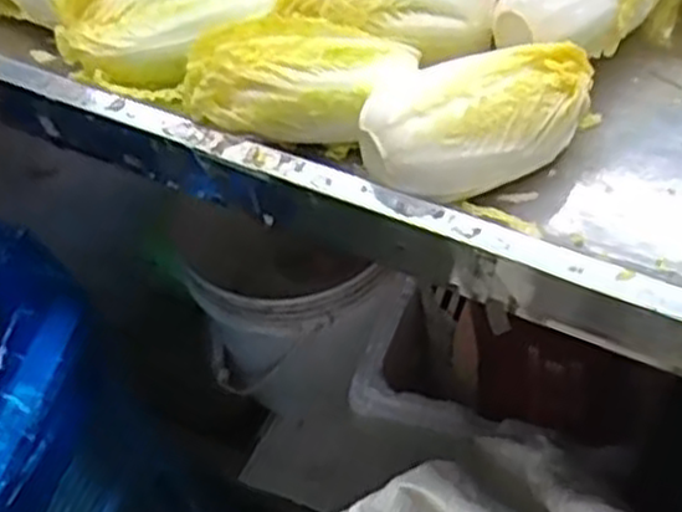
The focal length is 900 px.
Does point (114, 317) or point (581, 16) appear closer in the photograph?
point (581, 16)

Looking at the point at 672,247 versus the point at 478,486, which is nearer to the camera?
the point at 672,247

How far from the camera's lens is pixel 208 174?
0.568m

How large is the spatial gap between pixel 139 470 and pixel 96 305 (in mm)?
288

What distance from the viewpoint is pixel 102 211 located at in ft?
3.945

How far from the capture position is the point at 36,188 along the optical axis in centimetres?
119.6

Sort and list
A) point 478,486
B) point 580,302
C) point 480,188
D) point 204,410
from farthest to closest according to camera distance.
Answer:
1. point 204,410
2. point 478,486
3. point 480,188
4. point 580,302

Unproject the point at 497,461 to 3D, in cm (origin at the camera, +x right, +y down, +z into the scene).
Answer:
(12.1, 15.8, 67.4)

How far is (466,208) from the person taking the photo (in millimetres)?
524

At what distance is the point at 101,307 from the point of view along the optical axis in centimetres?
122.4

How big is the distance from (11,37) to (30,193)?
1.745 feet

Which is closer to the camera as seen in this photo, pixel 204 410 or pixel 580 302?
pixel 580 302

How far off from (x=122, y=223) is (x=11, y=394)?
1.586ft

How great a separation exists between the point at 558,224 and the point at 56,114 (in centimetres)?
33.3

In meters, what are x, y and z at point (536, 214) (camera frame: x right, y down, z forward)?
(0.115, -0.024, 0.526)

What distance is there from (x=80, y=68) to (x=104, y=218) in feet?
1.993

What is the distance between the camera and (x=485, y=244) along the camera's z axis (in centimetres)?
48.0

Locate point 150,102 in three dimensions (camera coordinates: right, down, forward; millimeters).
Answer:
(-120, -97, 603)

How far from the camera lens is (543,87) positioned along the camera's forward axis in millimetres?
508

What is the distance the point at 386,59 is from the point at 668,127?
18.4 cm

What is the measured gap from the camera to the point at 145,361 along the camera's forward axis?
46.95 inches

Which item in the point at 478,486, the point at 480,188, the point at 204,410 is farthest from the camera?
the point at 204,410

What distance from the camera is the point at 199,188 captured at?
59.9 cm
